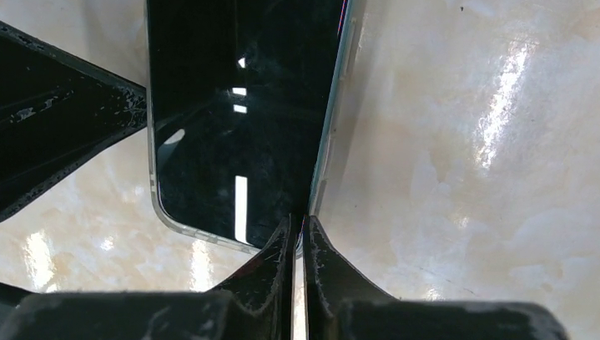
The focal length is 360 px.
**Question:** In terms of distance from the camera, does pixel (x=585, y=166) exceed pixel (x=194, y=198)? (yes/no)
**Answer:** no

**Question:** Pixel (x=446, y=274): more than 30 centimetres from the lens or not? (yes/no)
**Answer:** no

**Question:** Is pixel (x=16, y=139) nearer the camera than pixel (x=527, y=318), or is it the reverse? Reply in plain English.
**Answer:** Looking at pixel (x=16, y=139) and pixel (x=527, y=318), what sits nearer the lens is pixel (x=527, y=318).

